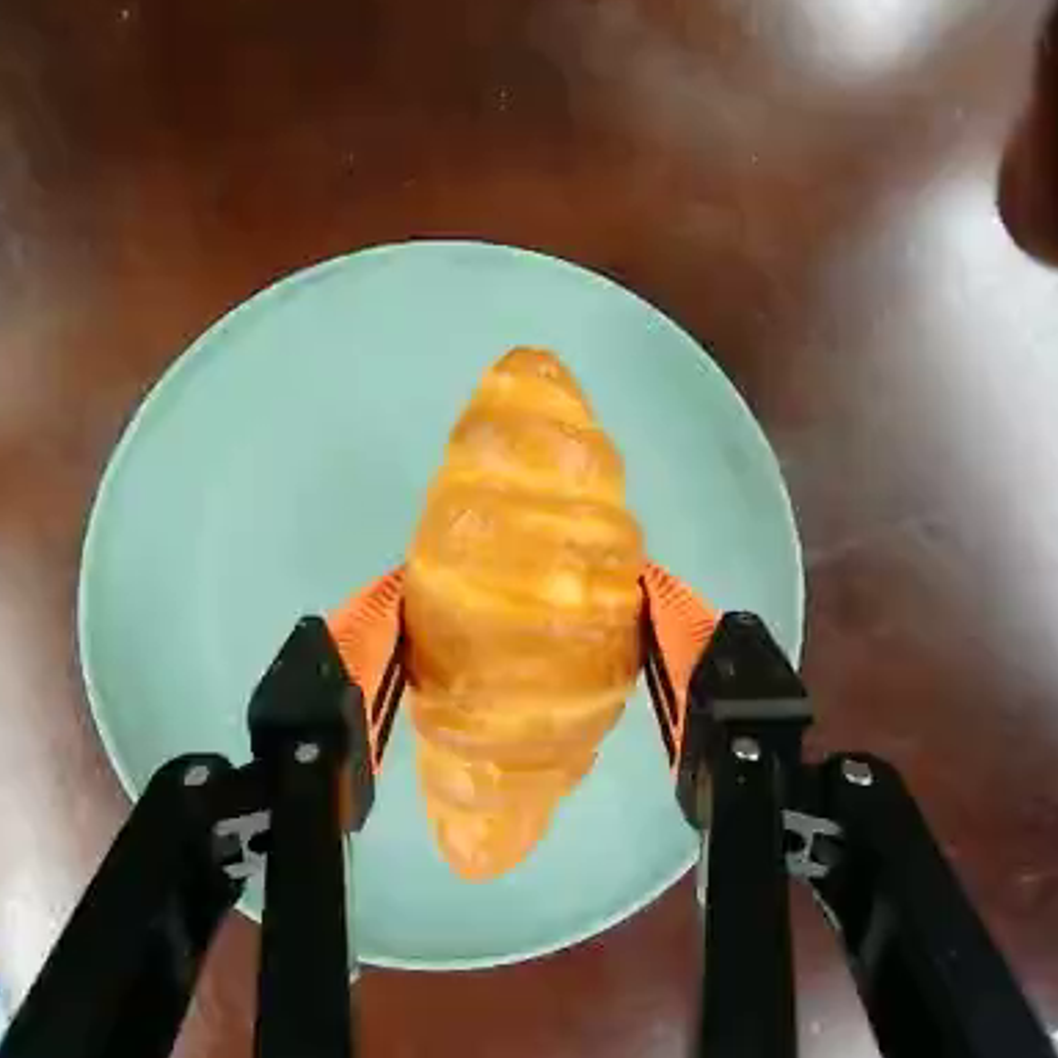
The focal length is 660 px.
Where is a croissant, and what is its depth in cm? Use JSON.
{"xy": [522, 602], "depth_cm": 15.3}
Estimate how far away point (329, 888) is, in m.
0.101
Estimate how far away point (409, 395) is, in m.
0.248
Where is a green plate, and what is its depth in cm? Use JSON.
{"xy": [263, 486], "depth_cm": 24.6}
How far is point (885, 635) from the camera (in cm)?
25.7
